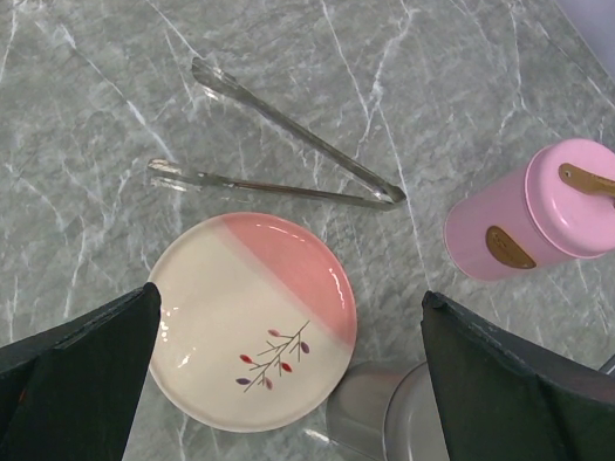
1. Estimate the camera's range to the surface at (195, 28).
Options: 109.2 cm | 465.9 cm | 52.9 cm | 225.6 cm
52.9 cm
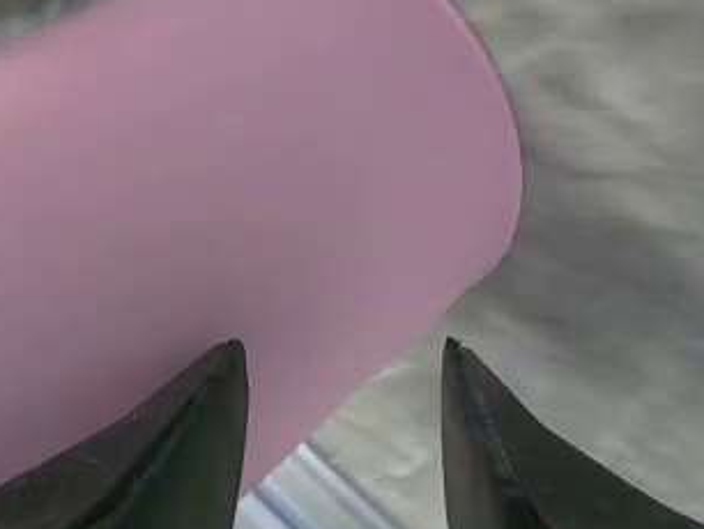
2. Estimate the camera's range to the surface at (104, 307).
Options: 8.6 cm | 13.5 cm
13.5 cm
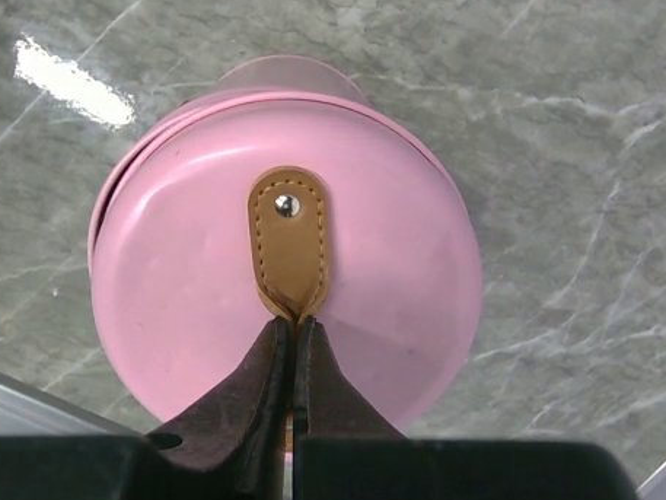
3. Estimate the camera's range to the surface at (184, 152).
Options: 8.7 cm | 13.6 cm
13.6 cm
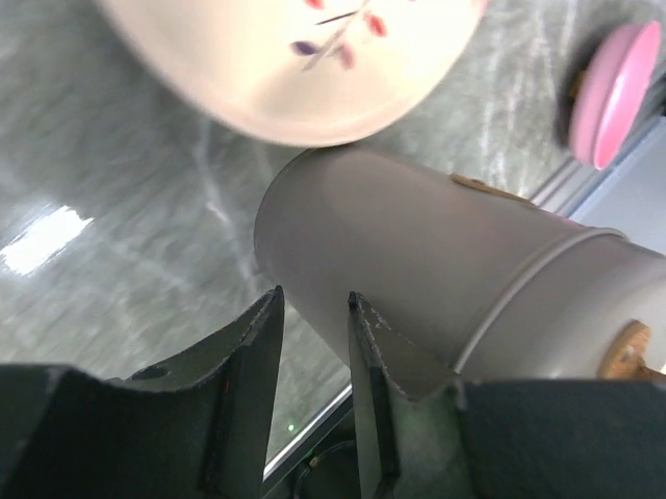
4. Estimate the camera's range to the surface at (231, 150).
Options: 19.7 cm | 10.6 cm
19.7 cm
